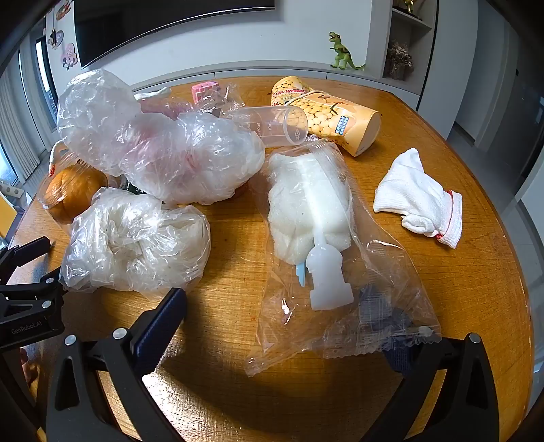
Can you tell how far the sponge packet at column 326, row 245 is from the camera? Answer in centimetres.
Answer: 9.0 centimetres
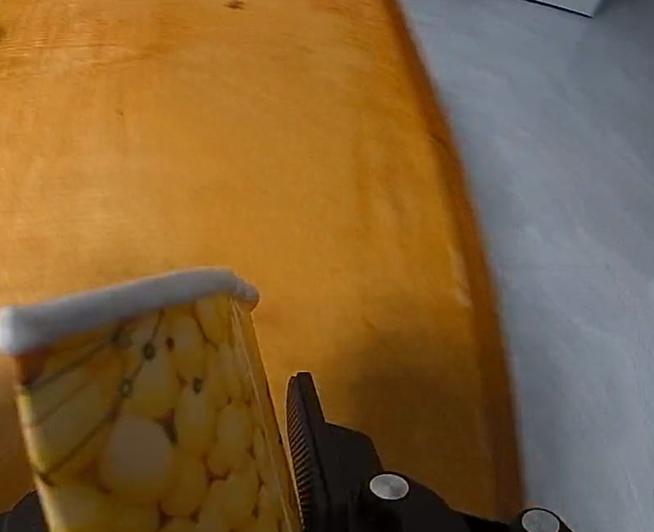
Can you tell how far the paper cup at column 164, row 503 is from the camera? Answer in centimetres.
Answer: 5.4 centimetres
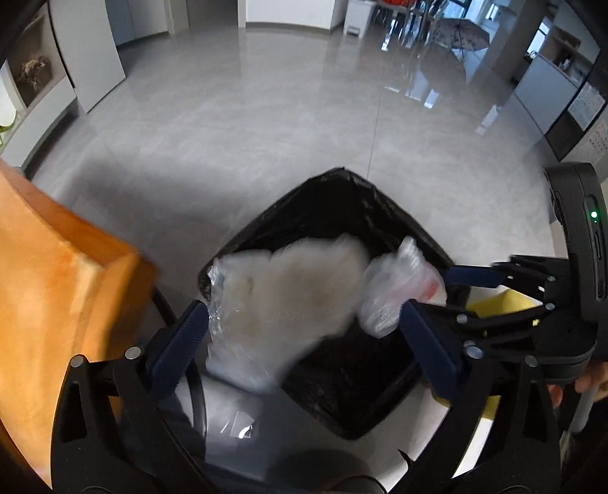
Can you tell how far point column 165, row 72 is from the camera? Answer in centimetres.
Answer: 88.5 centimetres
